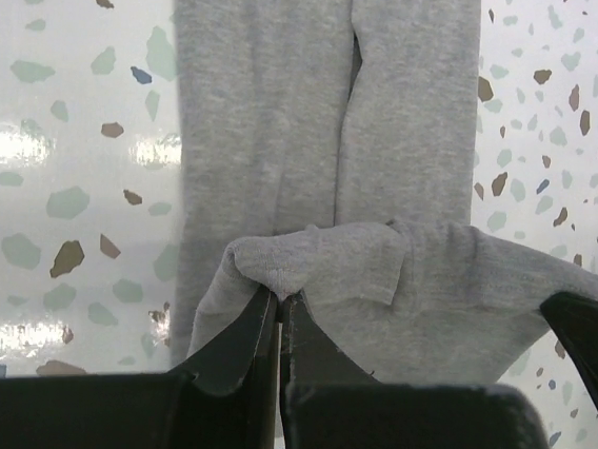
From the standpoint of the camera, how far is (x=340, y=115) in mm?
253

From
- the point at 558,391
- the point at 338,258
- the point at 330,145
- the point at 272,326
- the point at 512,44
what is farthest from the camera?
the point at 558,391

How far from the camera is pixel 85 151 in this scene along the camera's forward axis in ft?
0.672

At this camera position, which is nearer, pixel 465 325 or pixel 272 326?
pixel 272 326

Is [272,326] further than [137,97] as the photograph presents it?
No

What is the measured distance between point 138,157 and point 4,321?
0.334 feet

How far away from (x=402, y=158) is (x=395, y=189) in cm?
2.1

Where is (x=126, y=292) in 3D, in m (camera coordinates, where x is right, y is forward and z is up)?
(-0.091, 0.216, -0.036)

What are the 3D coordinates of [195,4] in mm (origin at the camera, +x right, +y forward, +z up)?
(-55, 218, 117)

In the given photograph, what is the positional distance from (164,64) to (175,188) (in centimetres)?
6.4

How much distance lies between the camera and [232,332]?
0.322 feet

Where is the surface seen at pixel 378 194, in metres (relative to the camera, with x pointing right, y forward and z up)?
(0.052, 0.266, 0.019)

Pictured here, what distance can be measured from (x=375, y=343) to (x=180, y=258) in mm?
114

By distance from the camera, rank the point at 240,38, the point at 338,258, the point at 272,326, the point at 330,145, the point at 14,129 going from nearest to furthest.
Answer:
1. the point at 272,326
2. the point at 338,258
3. the point at 14,129
4. the point at 240,38
5. the point at 330,145

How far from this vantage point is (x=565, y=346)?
182 mm

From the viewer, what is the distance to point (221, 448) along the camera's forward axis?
5.3cm

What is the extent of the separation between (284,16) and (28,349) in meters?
0.223

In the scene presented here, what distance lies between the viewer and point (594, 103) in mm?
334

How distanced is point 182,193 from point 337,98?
4.30 inches

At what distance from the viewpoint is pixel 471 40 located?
0.932 feet

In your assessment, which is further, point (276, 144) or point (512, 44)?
point (512, 44)

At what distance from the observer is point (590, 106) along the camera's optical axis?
1.091ft

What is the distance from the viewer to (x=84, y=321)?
210 mm
